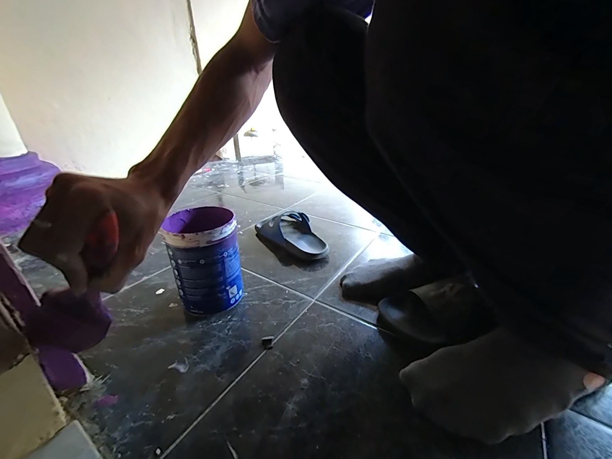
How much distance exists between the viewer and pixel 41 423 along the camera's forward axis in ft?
0.842

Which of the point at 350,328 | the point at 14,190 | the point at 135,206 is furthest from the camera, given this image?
the point at 14,190

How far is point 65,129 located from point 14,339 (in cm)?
108.9

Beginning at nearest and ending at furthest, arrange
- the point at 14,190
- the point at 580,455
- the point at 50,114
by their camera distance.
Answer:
1. the point at 580,455
2. the point at 14,190
3. the point at 50,114

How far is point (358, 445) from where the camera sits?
0.263 meters

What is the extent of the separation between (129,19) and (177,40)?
8.08 inches

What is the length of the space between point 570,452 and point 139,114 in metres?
1.575

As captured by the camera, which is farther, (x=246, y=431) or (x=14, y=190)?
(x=14, y=190)

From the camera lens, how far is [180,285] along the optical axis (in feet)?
1.323

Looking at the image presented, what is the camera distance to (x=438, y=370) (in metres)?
0.308

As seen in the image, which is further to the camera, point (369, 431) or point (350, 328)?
point (350, 328)

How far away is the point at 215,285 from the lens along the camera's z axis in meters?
0.405

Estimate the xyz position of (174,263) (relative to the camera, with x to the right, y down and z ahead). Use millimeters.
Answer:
(-194, 51, 396)

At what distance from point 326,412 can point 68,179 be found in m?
0.322

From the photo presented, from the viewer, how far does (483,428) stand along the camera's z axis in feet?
0.852

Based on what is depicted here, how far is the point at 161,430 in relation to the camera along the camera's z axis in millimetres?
277

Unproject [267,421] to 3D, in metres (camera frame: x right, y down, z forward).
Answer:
(-0.041, 0.203, 0.284)

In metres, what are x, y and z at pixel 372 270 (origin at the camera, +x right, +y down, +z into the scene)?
(0.119, 0.074, 0.479)

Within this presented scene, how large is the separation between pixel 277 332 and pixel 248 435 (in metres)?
0.135

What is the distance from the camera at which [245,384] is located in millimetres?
323

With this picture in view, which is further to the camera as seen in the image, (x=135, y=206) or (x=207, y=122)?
(x=207, y=122)

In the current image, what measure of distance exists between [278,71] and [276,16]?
0.151 ft

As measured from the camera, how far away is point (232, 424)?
28.2cm
